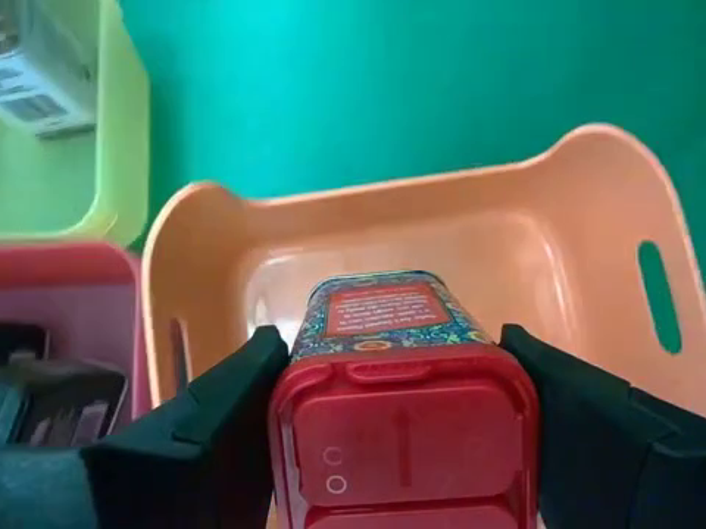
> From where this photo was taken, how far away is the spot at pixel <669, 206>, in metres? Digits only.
0.189
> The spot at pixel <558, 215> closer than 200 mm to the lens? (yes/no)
No
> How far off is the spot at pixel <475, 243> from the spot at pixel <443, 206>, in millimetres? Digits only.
30
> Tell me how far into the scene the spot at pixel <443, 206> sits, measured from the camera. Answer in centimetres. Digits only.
25.3
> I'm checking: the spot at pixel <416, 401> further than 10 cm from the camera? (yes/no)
No
